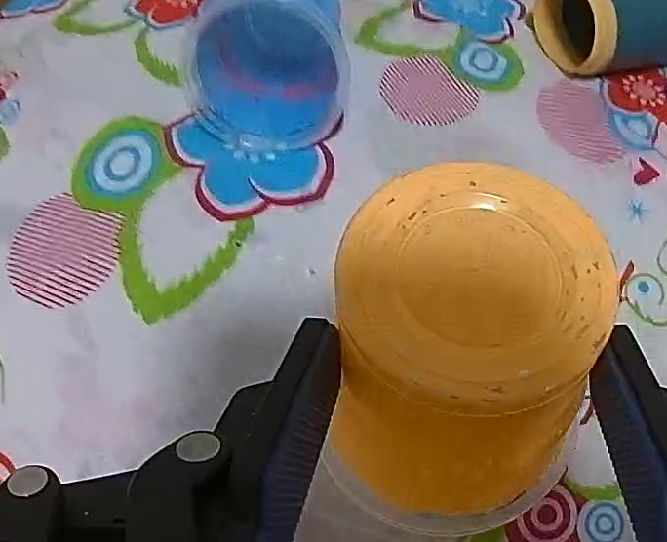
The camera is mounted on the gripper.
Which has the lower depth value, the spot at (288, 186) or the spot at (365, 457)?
the spot at (365, 457)
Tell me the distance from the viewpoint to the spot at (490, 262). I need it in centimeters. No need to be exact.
10 cm
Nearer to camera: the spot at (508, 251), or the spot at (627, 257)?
the spot at (508, 251)
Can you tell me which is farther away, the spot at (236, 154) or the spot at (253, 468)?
the spot at (236, 154)
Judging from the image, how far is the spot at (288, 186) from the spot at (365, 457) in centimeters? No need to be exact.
15 cm
